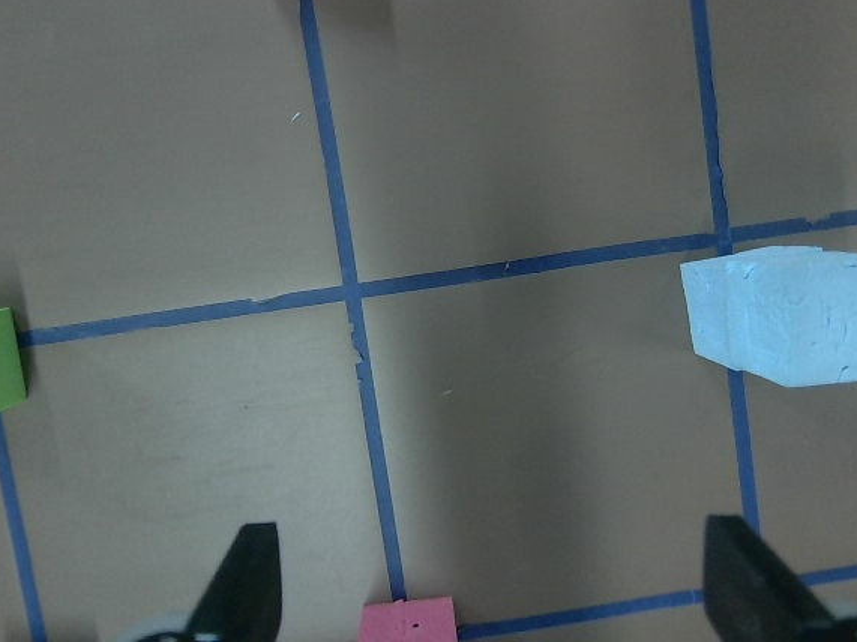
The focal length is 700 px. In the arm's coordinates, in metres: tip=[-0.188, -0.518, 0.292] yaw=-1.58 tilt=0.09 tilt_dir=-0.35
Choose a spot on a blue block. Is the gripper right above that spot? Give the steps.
Blue block: pixel (791, 315)
Going straight down, the gripper lands at: (443, 361)
Offset right in the picture ≈ 0.163 m
Offset up in the picture ≈ 0.035 m
Picture right, in the arm's axes = (cos(yaw), sin(yaw)) = (cos(-1.58), sin(-1.58)) = (-0.009, -1.000)
Picture up, in the arm's axes = (-sin(yaw), cos(yaw)) = (1.000, -0.009)
Move = offset right × picture right + offset up × picture up = 0.163 × (-0.009, -1.000) + 0.035 × (1.000, -0.009) = (0.034, -0.163) m
New position = tip + move = (-0.188, -0.518) + (0.034, -0.163) = (-0.154, -0.681) m
Length of the move = √(0.034² + (-0.163)²) = 0.167 m
Lined up (within 0.02 m)? 0.167 ≥ 0.02, so no
